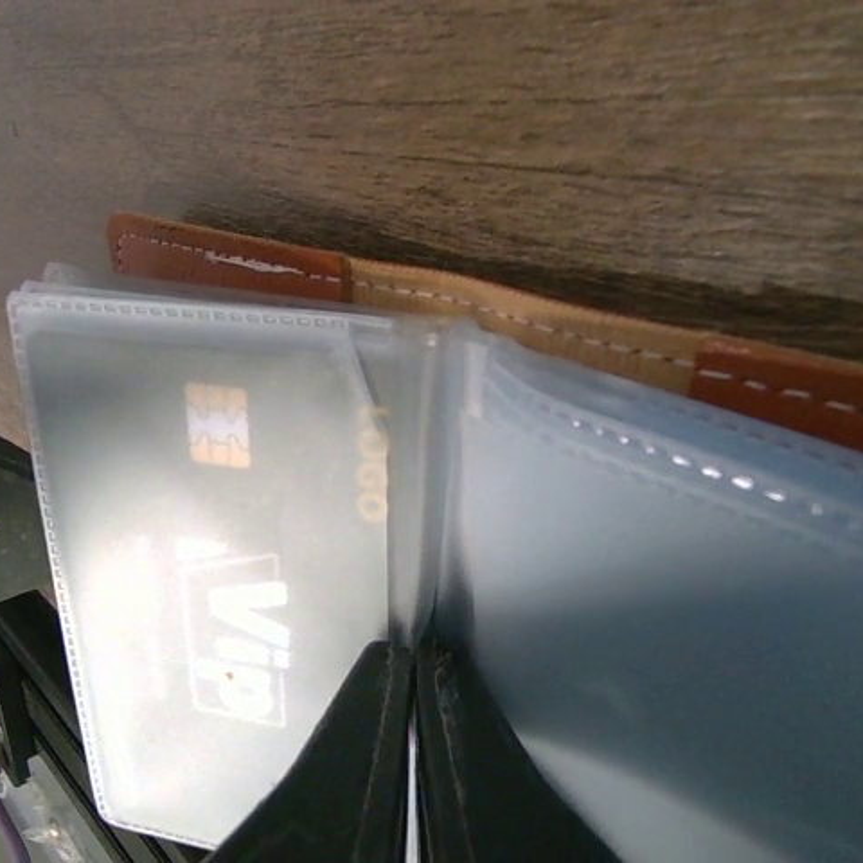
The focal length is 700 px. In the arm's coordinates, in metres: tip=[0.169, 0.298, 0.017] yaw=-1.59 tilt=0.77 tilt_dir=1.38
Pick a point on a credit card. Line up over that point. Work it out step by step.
Credit card: at (227, 540)
Spot straight below the gripper: (442, 665)
Error right in the image ≈ -0.021 m
Error up in the image ≈ 0.019 m
Image right, in the arm's axes = (cos(yaw), sin(yaw)) = (cos(-1.59), sin(-1.59)) = (-0.019, -1.000)
Image up, in the arm's axes = (-sin(yaw), cos(yaw)) = (1.000, -0.019)
Move = error right * image right + error up * image up = -0.021 * (-0.019, -1.000) + 0.019 * (1.000, -0.019) = (0.019, 0.021) m
Target = tip + move = (0.169, 0.298) + (0.019, 0.021) = (0.188, 0.319) m
Length of the move = sqrt(0.019^2 + 0.021^2) = 0.028 m
Lined up to begin with (within 0.02 m)? 0.028 >= 0.02, so no
